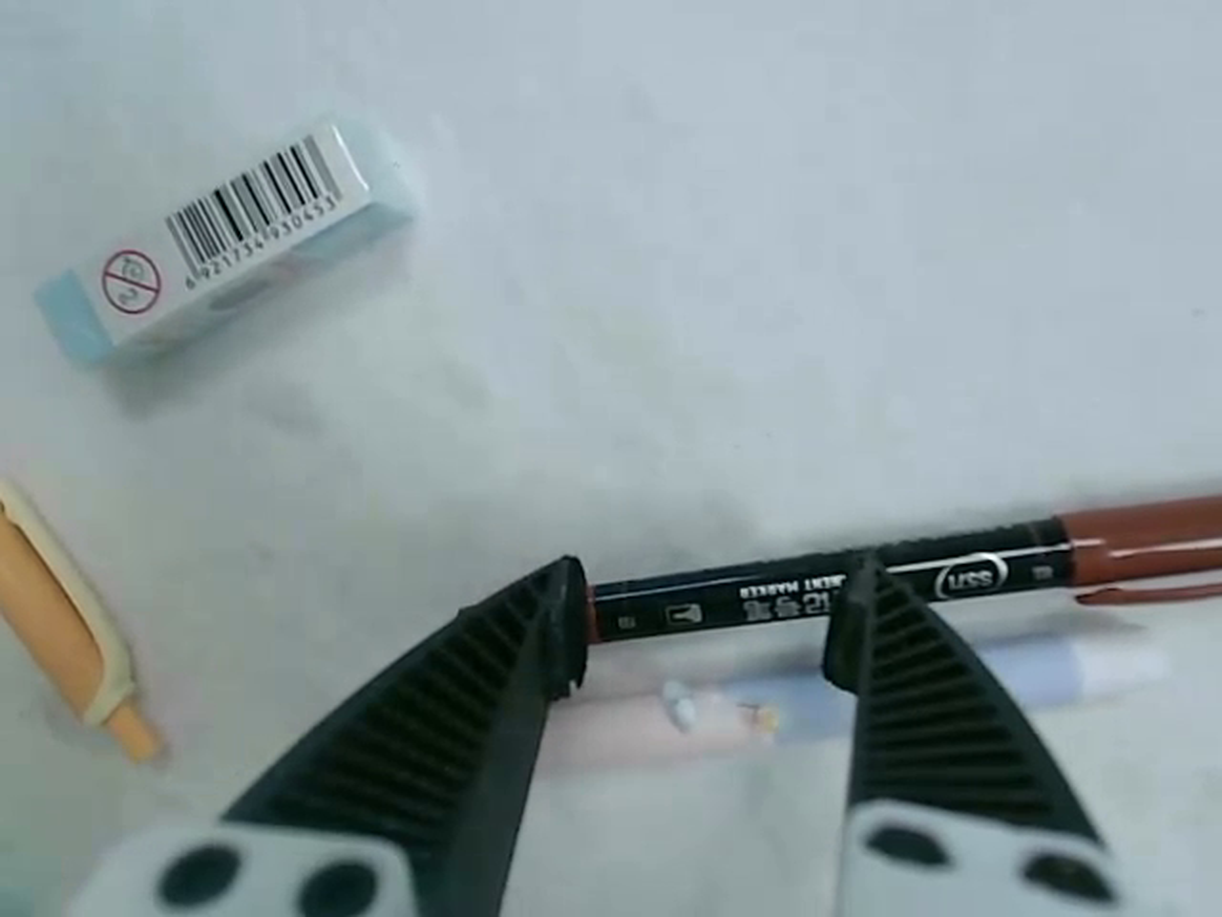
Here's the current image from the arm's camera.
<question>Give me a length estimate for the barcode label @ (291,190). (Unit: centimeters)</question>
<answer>Approx. 2.7 cm.</answer>
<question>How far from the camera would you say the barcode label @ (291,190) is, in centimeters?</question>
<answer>Approx. 13.1 cm.</answer>
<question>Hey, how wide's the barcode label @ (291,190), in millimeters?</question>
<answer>Approx. 11 mm.</answer>
